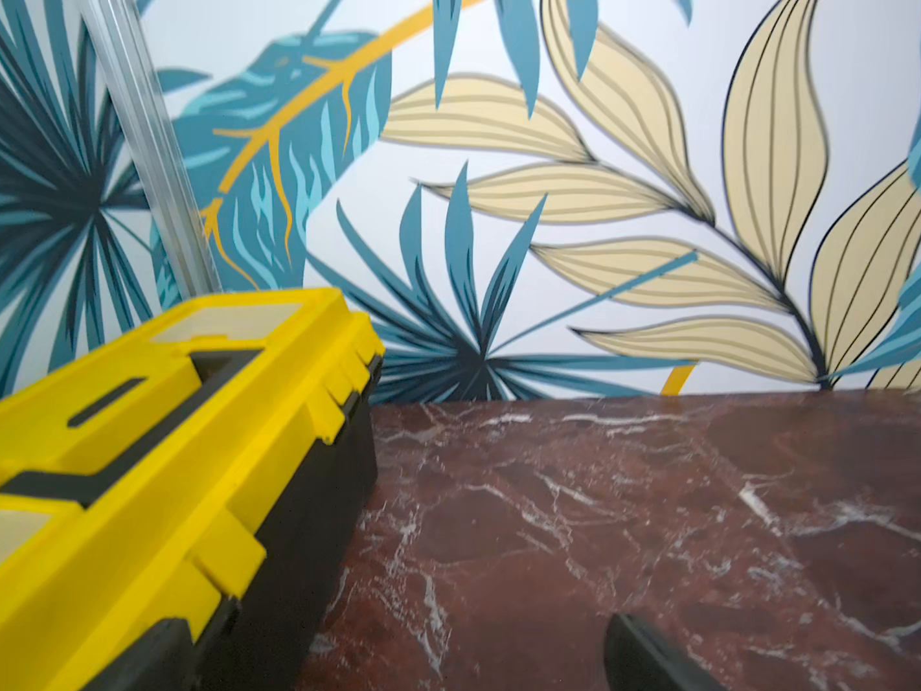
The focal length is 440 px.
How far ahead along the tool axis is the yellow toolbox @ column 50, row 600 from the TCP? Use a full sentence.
Counting only the direction the gripper points, the yellow toolbox @ column 50, row 600 is ahead of the jaw tips by 0.024 m.
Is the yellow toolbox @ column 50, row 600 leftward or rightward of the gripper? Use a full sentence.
In this image, the yellow toolbox @ column 50, row 600 sits on the gripper's left.
